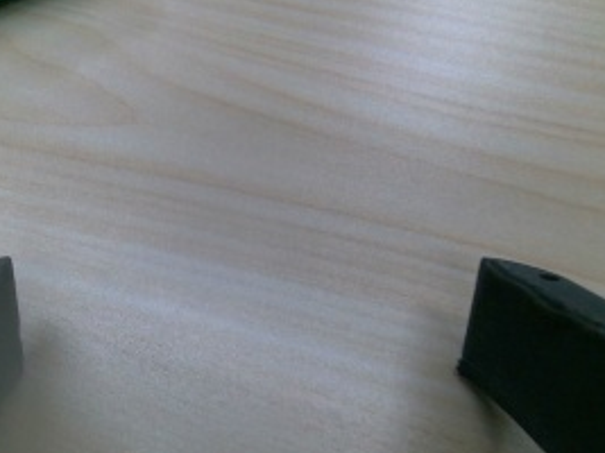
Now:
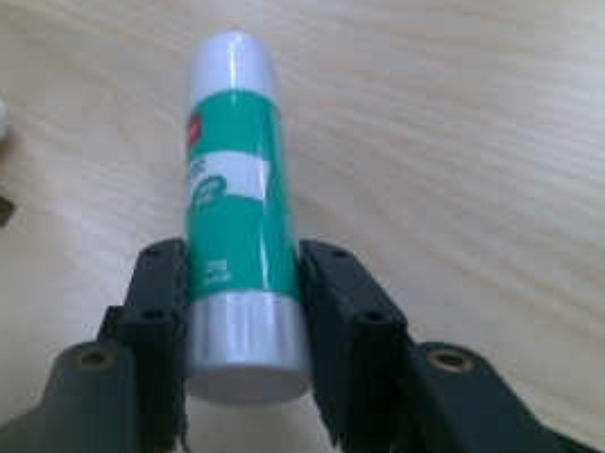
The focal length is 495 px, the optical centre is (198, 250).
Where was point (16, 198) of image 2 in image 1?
out of view
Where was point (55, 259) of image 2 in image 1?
out of view
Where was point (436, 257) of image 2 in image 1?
[197, 97]
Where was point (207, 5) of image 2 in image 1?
out of view
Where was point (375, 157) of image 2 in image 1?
[123, 6]
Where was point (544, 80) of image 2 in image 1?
out of view
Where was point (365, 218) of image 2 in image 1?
[114, 70]
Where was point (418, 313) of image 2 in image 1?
[178, 159]
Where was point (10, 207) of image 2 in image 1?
out of view
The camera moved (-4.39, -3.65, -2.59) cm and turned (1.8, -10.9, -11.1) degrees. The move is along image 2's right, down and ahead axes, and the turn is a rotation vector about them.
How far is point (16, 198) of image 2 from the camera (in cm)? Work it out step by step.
Match in image 1: out of view, so can't triangulate
Depth by eye ≈ 18.1 cm
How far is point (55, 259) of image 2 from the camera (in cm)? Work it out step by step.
Match in image 1: out of view, so can't triangulate
Depth by eye ≈ 16.7 cm
